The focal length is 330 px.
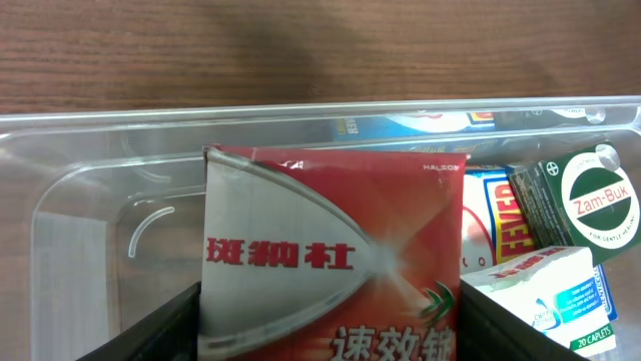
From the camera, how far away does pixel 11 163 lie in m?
0.157

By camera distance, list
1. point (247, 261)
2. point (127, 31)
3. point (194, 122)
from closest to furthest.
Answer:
point (247, 261) < point (194, 122) < point (127, 31)

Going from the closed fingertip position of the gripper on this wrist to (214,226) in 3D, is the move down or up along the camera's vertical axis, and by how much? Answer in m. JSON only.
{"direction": "up", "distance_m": 0.023}

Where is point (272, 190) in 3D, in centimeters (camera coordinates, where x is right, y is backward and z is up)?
(-1.2, -7.7, -0.2)

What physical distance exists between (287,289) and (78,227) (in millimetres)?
141

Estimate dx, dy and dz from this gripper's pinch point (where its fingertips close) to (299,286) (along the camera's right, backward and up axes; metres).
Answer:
(-0.004, 0.019, 0.009)

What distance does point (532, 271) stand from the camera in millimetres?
146

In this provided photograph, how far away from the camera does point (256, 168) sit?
7.7 centimetres

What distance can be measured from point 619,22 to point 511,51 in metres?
0.149

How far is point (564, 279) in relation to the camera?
14.7 cm

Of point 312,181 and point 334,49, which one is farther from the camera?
point 334,49

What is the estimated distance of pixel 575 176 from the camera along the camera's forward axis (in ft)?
0.573

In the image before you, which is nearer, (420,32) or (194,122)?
(194,122)

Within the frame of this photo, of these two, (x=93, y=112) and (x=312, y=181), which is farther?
(x=93, y=112)

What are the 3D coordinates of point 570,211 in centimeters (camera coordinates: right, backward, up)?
(13.1, -17.0, -1.6)

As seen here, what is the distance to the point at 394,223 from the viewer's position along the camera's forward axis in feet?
0.255

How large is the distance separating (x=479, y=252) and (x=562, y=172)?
61mm

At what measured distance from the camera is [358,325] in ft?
0.251

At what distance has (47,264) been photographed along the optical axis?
15.4 cm

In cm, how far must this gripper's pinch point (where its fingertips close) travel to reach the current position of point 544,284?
11.1

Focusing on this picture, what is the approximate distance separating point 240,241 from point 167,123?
0.136 feet

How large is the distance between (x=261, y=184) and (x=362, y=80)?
0.536 ft

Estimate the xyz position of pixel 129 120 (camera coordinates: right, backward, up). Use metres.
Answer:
(-0.050, -0.083, 0.016)

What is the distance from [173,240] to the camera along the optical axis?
171 millimetres

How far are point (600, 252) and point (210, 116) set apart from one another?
202mm

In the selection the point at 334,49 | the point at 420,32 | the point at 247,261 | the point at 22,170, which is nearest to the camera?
the point at 247,261

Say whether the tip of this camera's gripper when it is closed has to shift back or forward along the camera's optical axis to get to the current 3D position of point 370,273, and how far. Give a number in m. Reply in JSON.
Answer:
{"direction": "back", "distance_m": 0.018}
